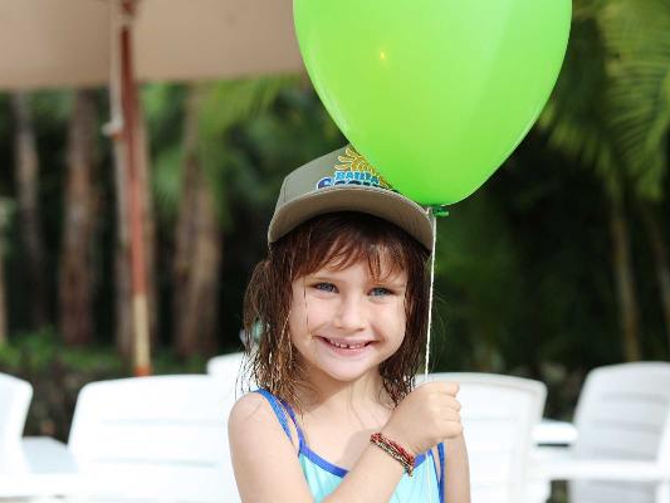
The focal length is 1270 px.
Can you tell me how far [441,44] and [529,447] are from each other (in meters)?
1.35

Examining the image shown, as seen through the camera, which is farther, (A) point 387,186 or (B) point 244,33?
(B) point 244,33

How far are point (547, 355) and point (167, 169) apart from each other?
8.16 meters

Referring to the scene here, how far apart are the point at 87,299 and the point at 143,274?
437 inches

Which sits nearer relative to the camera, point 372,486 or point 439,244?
point 372,486

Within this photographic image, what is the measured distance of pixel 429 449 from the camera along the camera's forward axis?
6.44 feet

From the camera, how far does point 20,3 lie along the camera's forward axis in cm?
511

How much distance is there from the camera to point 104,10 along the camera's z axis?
5.29 meters

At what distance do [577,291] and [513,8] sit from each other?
5795 millimetres

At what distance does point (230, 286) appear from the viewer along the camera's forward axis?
17.7 m

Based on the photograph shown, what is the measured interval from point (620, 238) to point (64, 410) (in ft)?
10.1

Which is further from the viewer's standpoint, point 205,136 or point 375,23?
point 205,136

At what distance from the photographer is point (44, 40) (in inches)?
212

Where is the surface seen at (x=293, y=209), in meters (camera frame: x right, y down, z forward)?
(-0.06, -0.06, 1.94)

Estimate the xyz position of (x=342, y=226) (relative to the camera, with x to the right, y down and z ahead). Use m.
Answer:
(0.01, -0.04, 1.95)

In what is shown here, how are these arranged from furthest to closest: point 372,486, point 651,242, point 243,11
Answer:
point 651,242, point 243,11, point 372,486

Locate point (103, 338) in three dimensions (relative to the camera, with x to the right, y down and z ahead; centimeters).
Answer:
(-343, 130, 1886)

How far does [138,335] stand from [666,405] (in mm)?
1920

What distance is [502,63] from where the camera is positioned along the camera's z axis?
6.28ft

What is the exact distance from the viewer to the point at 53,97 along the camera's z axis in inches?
663

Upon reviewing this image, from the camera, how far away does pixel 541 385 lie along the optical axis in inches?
114

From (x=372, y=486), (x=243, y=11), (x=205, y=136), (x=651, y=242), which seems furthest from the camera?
(x=205, y=136)

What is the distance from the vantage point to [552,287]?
753 cm
